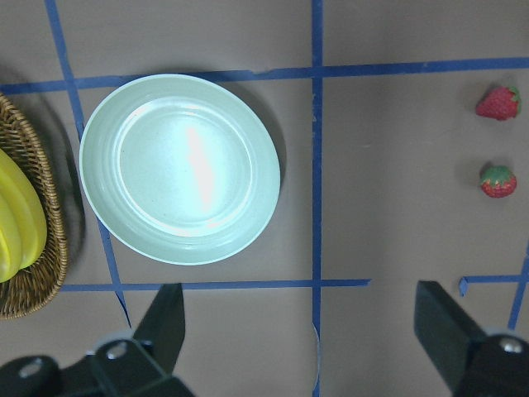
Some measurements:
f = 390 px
<question>how far is the hand from the strawberry at (498, 179) at the finger tips</question>
<answer>30.3 cm.</answer>
<question>Estimate how much forward motion is left before the fingertips come level with the plate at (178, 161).</question>
<answer>24.0 cm.</answer>
<question>how much do we shift the wrist sideways to center the fingers on the plate</question>
<answer>Left 11.0 cm.</answer>
<question>Along the gripper's own up/down axis, how far is the plate from the gripper's pointing line?</question>
<answer>Up 2.6 cm.</answer>
